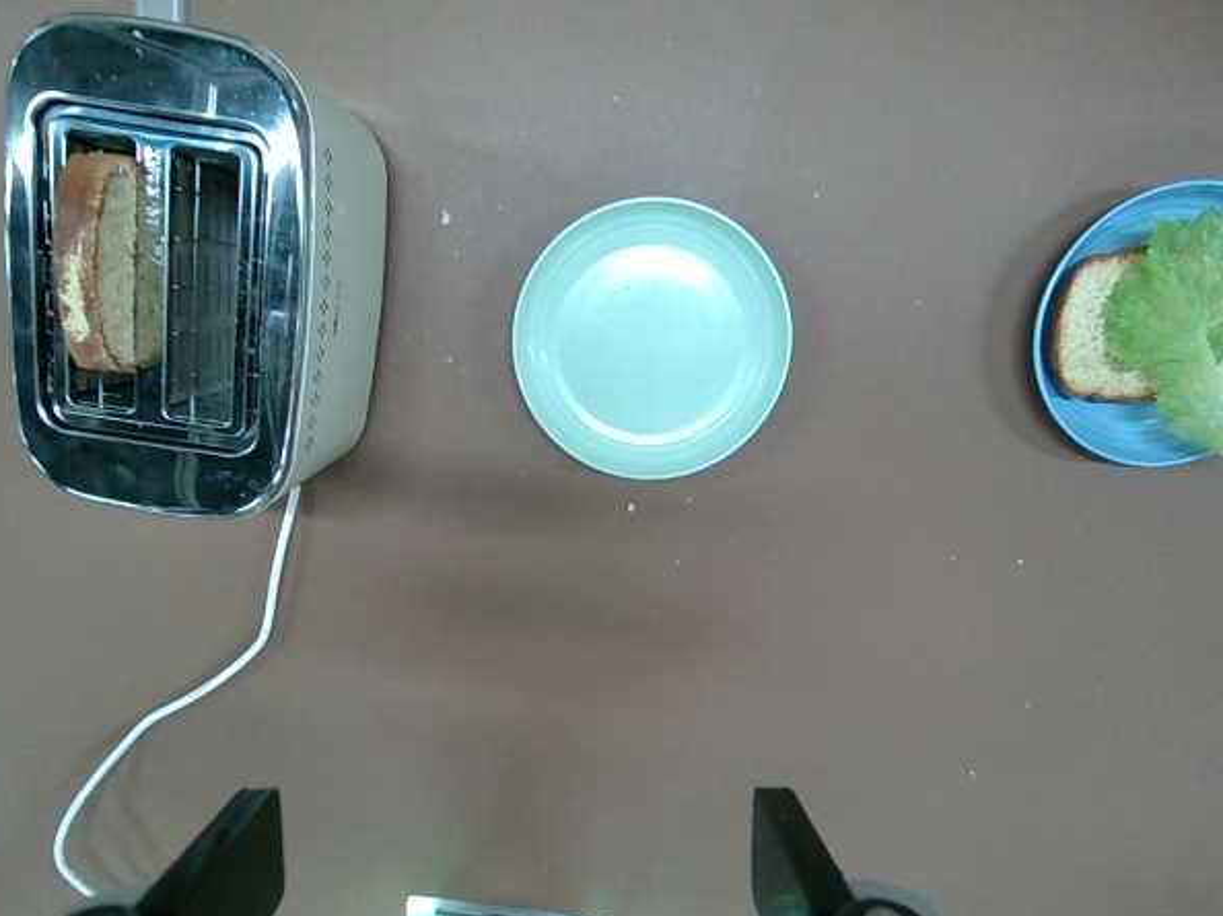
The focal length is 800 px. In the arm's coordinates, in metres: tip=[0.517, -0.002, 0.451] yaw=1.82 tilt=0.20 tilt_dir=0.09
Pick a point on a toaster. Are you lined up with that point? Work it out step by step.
Toaster: pixel (264, 180)
Going straight down, the gripper lands at: (575, 417)
Offset right in the image ~ -0.148 m
Offset up in the image ~ 0.153 m
Image right, in the arm's axes = (cos(yaw), sin(yaw)) = (cos(1.82), sin(1.82)) = (-0.247, 0.969)
Image up, in the arm's axes = (-sin(yaw), cos(yaw)) = (-0.969, -0.247)
Move = offset right * image right + offset up * image up = -0.148 * (-0.247, 0.969) + 0.153 * (-0.969, -0.247) = (-0.112, -0.181) m
Target = tip + move = (0.517, -0.002) + (-0.112, -0.181) = (0.405, -0.183) m
Distance to move = sqrt((-0.112)**2 + (-0.181)**2) = 0.213 m
Lined up (within 0.02 m)? 0.213 >= 0.02, so no
